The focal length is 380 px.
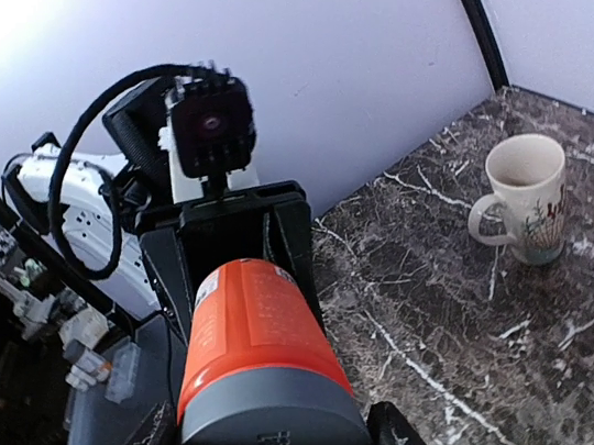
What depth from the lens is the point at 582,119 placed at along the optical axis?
20.13 inches

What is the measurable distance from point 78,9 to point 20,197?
345mm

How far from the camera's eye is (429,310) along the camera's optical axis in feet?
1.497

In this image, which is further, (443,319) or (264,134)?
(264,134)

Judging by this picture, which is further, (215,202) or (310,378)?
(215,202)

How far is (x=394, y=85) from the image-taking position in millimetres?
702

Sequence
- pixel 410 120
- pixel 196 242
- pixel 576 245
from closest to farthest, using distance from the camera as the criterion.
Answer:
pixel 196 242
pixel 576 245
pixel 410 120

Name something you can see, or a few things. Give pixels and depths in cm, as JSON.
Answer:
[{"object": "beige mug", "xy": [524, 192], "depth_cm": 33.4}, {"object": "grey cap", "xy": [272, 434], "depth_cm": 7.2}]

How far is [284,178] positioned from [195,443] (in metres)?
0.670

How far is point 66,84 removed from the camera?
536 mm

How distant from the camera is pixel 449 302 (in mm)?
447

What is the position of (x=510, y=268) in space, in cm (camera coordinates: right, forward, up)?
(27.4, 42.8, -5.7)

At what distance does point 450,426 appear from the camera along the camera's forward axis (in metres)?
0.334

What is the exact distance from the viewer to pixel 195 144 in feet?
0.537

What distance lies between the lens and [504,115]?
0.639m

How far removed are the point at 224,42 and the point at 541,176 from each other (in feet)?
1.716

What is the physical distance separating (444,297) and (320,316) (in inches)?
13.54

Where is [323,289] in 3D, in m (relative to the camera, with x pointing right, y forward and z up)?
(0.043, 0.586, -0.105)
